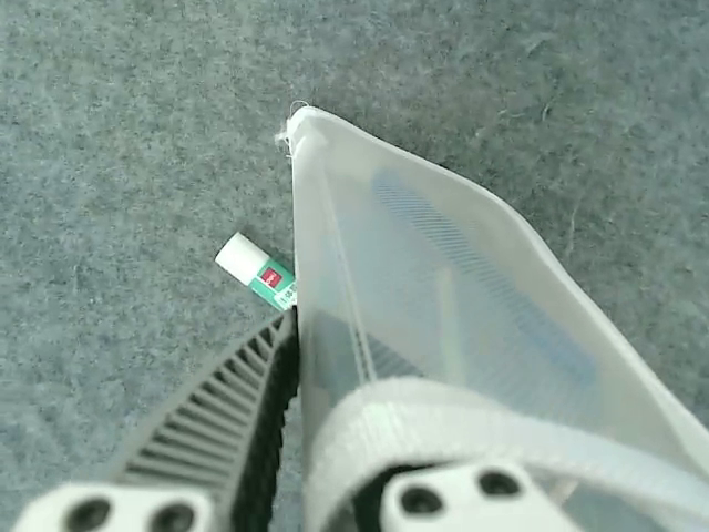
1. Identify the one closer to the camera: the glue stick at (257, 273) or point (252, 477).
point (252, 477)
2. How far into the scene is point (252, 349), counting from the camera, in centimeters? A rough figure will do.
12
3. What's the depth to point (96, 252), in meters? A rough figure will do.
0.26
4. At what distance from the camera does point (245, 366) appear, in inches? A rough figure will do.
4
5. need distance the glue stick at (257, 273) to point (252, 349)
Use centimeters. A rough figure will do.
14
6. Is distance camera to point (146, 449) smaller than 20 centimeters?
yes
